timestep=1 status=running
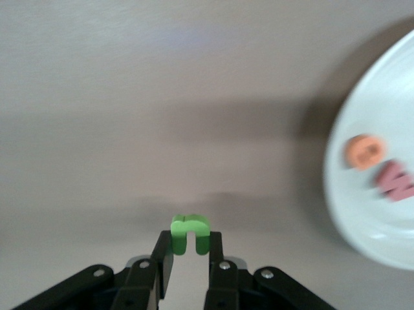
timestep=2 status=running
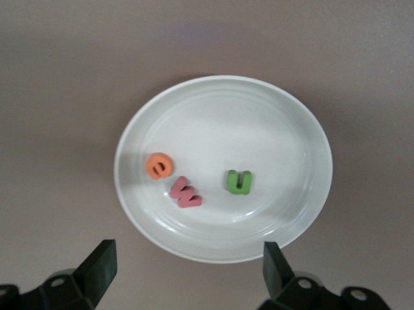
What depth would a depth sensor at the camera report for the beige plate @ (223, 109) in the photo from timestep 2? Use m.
The beige plate @ (223, 109) in the photo from timestep 2 sits 0.222 meters from the camera.

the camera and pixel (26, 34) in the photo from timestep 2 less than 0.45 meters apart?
yes

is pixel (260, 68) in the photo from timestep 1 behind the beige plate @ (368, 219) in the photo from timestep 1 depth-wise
no

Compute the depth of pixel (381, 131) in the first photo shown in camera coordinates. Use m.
Seen from the camera, pixel (381, 131) in the first photo shown lies at a depth of 0.185 meters.

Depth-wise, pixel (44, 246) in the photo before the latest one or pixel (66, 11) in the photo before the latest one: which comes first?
Between pixel (44, 246) in the photo before the latest one and pixel (66, 11) in the photo before the latest one, the one that comes first in depth is pixel (66, 11) in the photo before the latest one.

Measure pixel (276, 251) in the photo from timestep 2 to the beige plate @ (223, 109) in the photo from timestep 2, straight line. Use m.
Between pixel (276, 251) in the photo from timestep 2 and the beige plate @ (223, 109) in the photo from timestep 2, the distance is 0.130 meters.

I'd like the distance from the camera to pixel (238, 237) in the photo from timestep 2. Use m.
Pixel (238, 237) in the photo from timestep 2 sits 0.279 meters from the camera.

